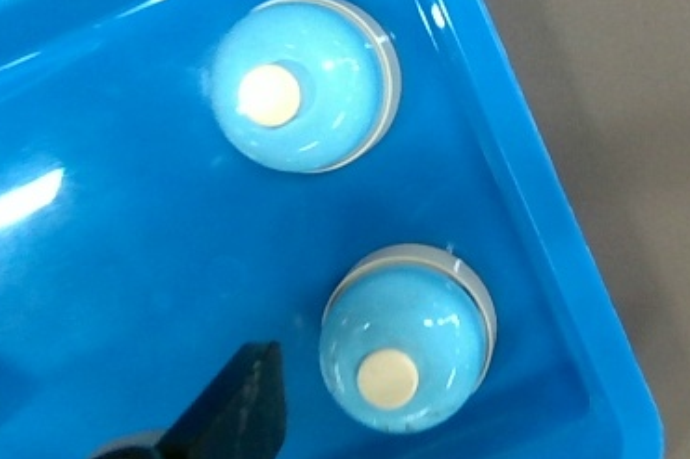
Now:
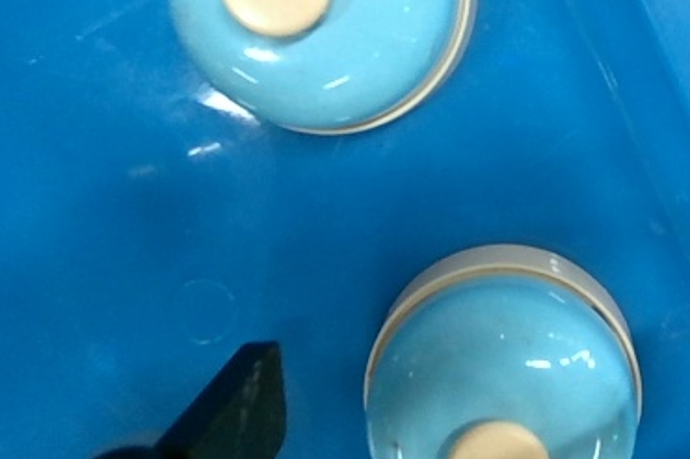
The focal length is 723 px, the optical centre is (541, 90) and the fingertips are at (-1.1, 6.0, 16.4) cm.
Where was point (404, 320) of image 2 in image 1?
[345, 288]
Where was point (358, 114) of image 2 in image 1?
[324, 161]
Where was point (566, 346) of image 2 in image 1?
[435, 307]
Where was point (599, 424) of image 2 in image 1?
[453, 352]
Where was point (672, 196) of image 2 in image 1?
[516, 216]
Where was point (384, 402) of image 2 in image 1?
[329, 337]
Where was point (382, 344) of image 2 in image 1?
[333, 303]
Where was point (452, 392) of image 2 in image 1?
[365, 332]
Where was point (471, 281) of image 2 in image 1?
[386, 267]
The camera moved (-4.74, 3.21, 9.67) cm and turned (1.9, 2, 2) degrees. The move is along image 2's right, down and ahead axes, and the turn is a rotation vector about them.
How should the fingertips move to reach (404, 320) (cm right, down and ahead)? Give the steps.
Same point in image 1: (345, 288)
Lens distortion: small
Corrected for the turn = (345, 288) rotated by (-1.9, -2, -2) degrees = (323, 323)
Disparity in x = 323 - 404 = -81 px
Pixels from centre = 323 - 541 = -218 px
Depth = (focal length * move right - pixels from centre * move ahead) / disparity = (723 * (-4.74) - (-218) * 9.67) / (-81) = (-3427.02 - (-2108.06)) / (-81) = -1318.96 / (-81) = 16.3 cm
Right of the camera = (x - centre x) * depth / focal length = (404 - 541) * 16.3 / 723 = -3.1 cm
Down from the camera = (y - centre y) * depth / focal length = (320 - 90) * 16.3 / 723 = 5.2 cm
From the fingertips = (right, down, depth) - fingertips = (-3.1, 5.2, 16.3) - (-1.1, 6.0, 16.4) = (-2.0, -0.8, -0.1) cm
Is that point where the fingertips would close? maybe
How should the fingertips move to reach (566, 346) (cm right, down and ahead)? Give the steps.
Same point in image 1: (435, 307)
Lens distortion: small
Corrected for the turn = (435, 307) rotated by (-1.9, -2, -2) degrees = (416, 339)
Disparity in x = 416 - 566 = -150 px
Pixels from centre = 416 - 541 = -125 px
Depth = (focal length * move right - pixels from centre * move ahead) / disparity = (723 * (-4.74) - (-125) * 9.67) / (-150) = (-3427.02 - (-1208.75)) / (-150) = -2218.27 / (-150) = 14.8 cm
Right of the camera = (x - centre x) * depth / focal length = (566 - 541) * 14.8 / 723 = 0.5 cm
Down from the camera = (y - centre y) * depth / focal length = (346 - 90) * 14.8 / 723 = 5.2 cm
From the fingertips = (right, down, depth) - fingertips = (0.5, 5.2, 14.8) - (-1.1, 6.0, 16.4) = (1.6, -0.8, -1.6) cm
Is that point where the fingertips would close? yes
